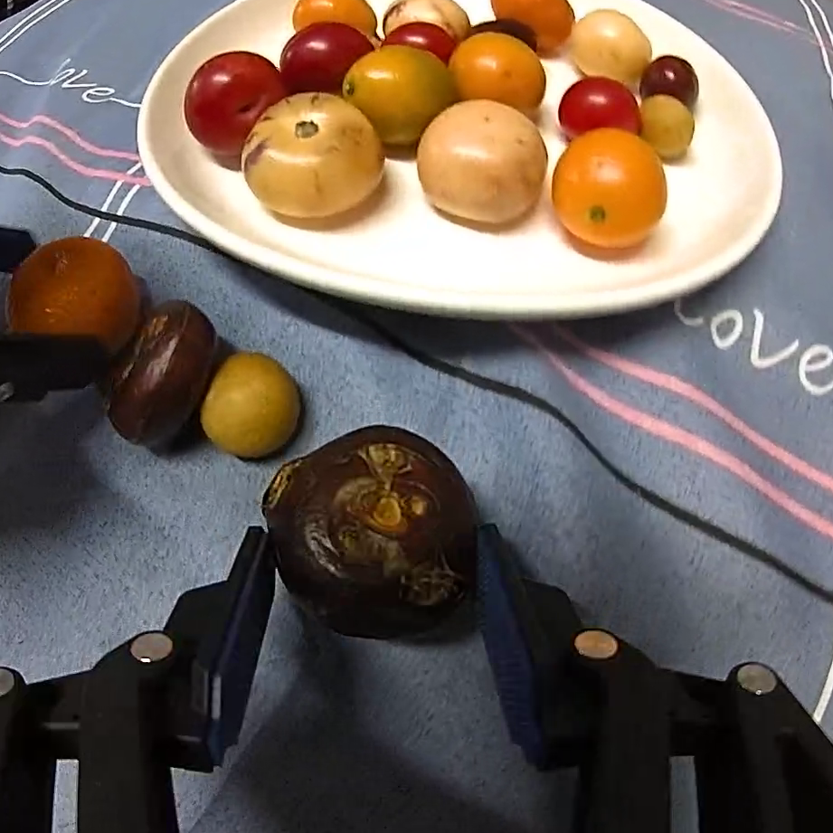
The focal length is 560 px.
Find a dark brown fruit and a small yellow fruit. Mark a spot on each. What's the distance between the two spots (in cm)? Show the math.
Dark brown fruit: pixel (371, 517), depth: about 10.7 cm
Small yellow fruit: pixel (250, 407), depth: about 13.8 cm
Difference across the image: about 3.7 cm
Depth difference = 13.8 - 10.7 = 3.1 cm
Straight-line distance = sqrt(difference across the image^2 + depth difference^2) = sqrt(3.7^2 + 3.1^2) = 4.8 cm
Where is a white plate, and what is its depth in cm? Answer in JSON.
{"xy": [401, 256], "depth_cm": 17.0}
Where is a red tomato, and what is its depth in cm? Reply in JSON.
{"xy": [225, 97], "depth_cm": 16.7}
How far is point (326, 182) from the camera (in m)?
0.157
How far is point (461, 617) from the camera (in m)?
0.126
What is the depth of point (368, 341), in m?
0.162
